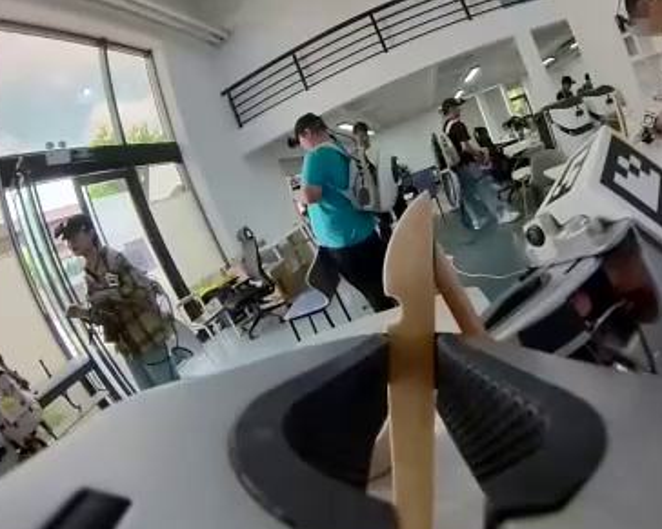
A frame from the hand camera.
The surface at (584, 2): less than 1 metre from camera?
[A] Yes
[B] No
B
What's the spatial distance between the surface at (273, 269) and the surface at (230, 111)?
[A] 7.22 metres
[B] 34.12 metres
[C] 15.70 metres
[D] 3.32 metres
D
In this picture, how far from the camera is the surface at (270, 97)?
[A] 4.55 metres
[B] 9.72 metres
A
